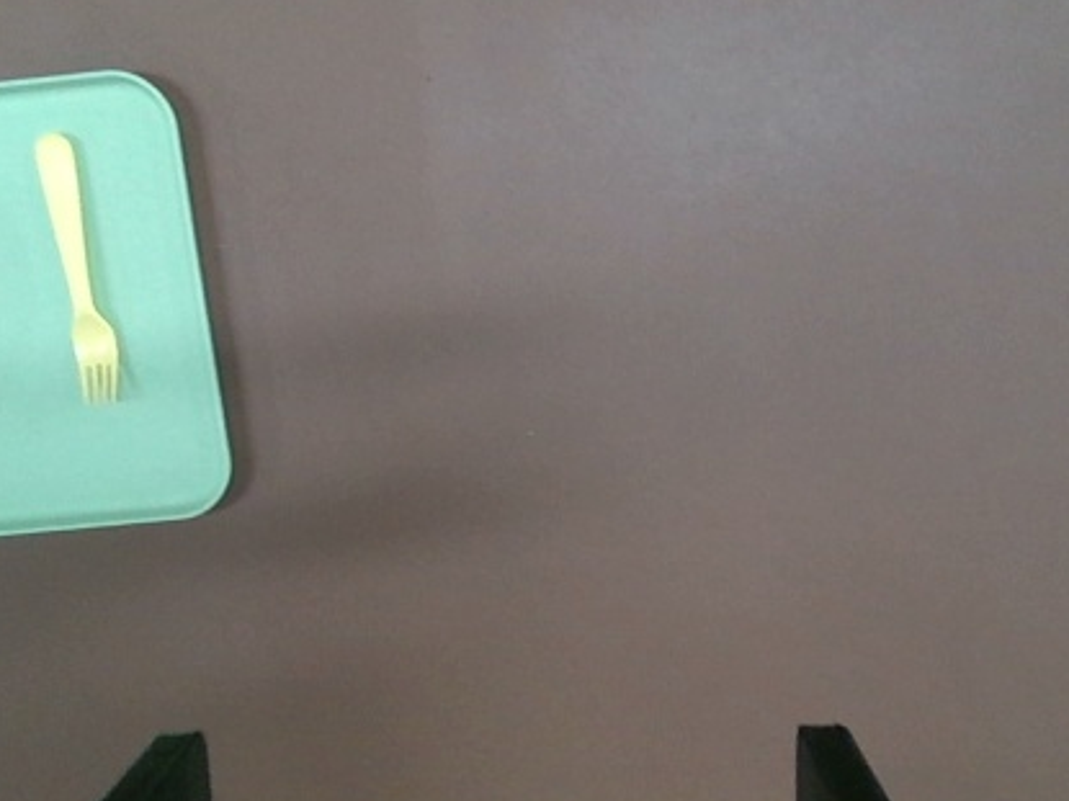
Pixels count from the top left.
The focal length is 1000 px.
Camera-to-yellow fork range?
59.1 centimetres
